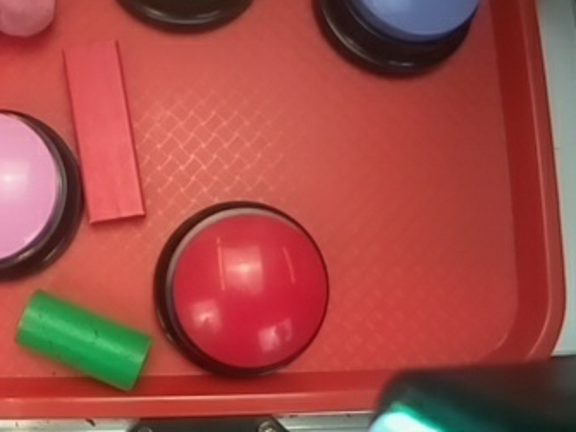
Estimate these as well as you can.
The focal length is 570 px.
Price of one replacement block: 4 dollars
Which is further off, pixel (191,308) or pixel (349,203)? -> Pixel (349,203)
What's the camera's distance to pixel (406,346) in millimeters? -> 310 millimeters
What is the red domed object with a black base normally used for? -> Pressing as a button
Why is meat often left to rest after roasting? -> Resting helps the meat hold on to its juices when it is cut.
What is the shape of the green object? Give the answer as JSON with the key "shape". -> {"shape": "cylinder"}
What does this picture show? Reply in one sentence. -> A red tray seen from above holds several domed buttons with black bases, a flat red block and a green cylinder.
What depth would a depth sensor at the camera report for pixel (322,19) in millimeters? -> 319 millimeters
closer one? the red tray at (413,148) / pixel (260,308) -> Pixel (260,308)
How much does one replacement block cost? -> 4 dollars
